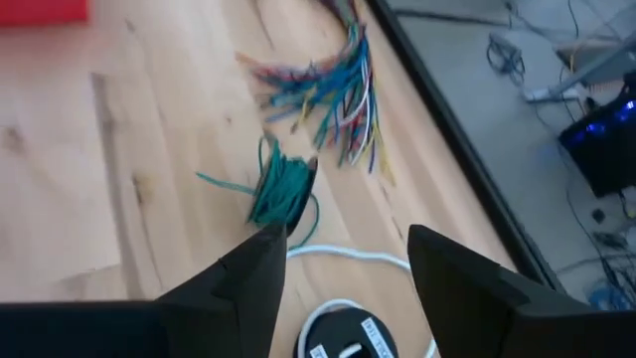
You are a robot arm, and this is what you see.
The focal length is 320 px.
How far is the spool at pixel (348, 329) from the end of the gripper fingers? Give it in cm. 13.9
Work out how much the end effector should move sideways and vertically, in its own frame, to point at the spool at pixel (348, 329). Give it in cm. right by 0.9, down by 11.7
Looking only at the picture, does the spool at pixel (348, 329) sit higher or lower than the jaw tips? lower
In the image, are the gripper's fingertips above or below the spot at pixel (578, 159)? below
